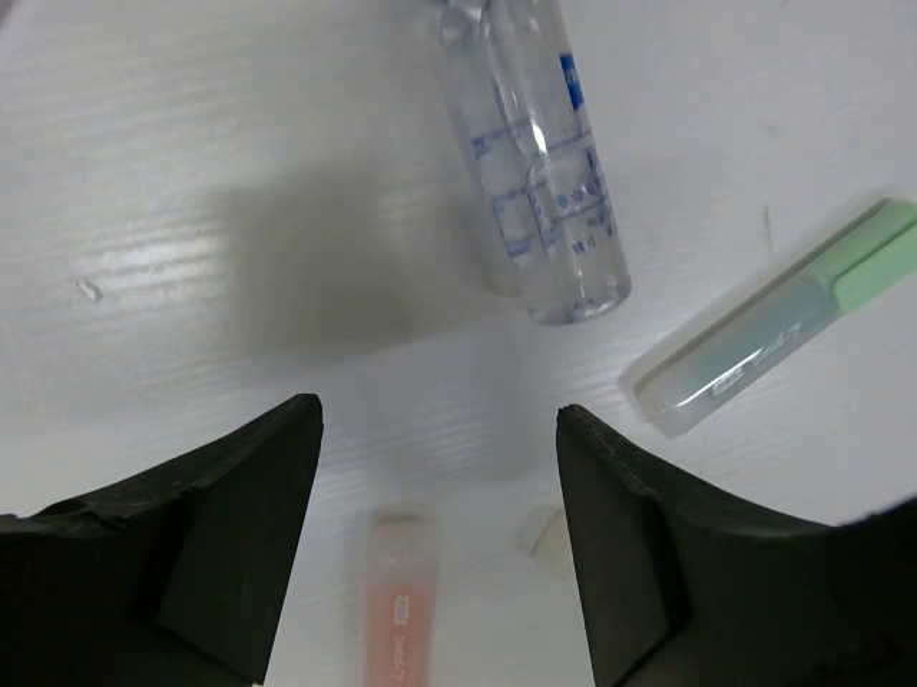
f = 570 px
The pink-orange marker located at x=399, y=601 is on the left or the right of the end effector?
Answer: left
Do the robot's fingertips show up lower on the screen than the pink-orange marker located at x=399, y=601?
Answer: no
